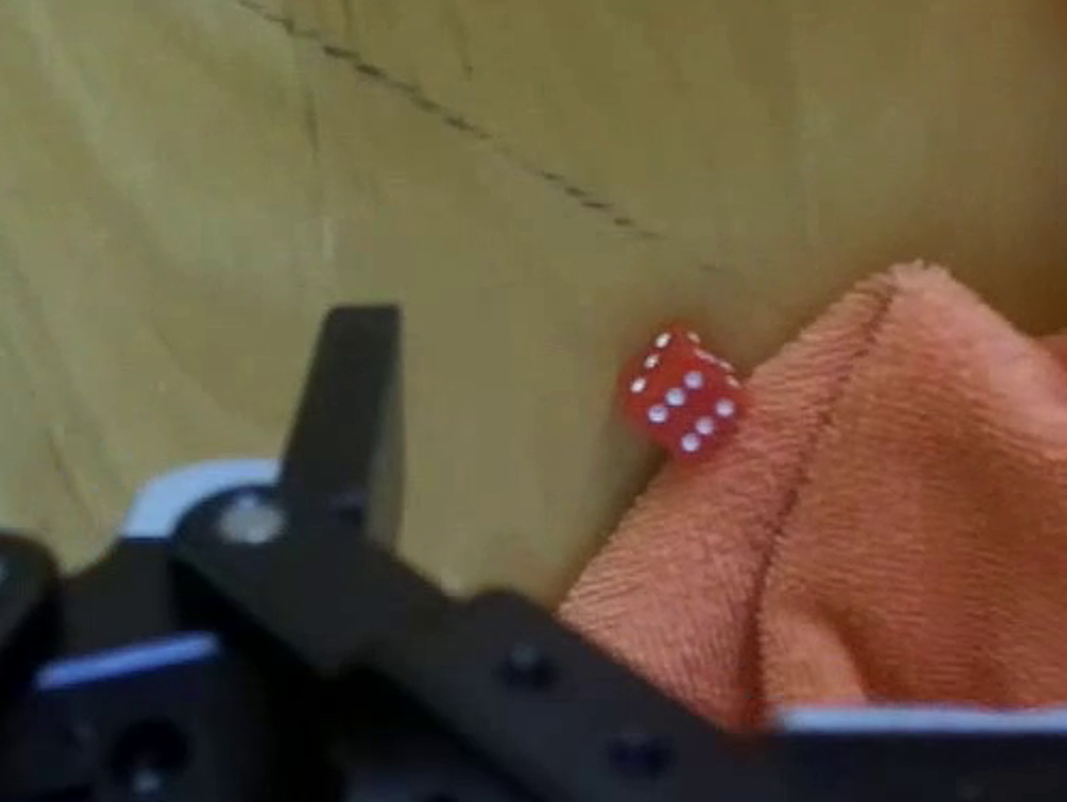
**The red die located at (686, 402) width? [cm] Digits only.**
1.9

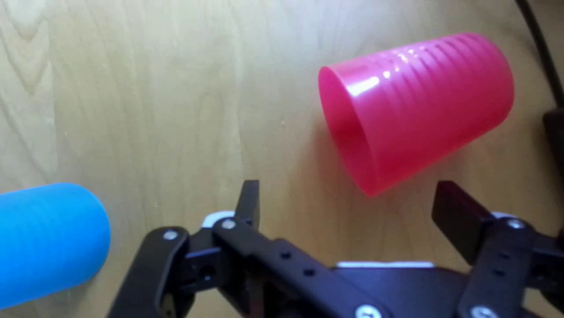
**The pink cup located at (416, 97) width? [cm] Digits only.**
6.0

